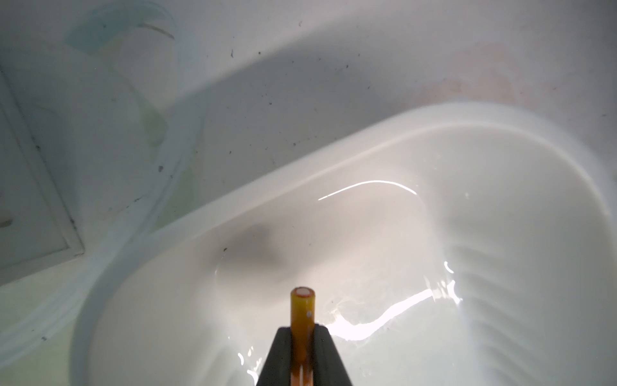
How much is the distance from pixel [210, 117] to pixel [81, 197] in centimeters? Use a full sentence.
The distance separating pixel [210, 117] and pixel [81, 197] is roughly 8.2 cm.
Less than 4 cm between the lens and pixel [454, 65]?
no
Does the gap between the lens and pixel [323, 281] exceed 6 cm?
yes
Quick one: depth of pixel [81, 197] in centimeters? Use a full sentence.
From the viewpoint of this photo, pixel [81, 197] is 11.7 cm away.
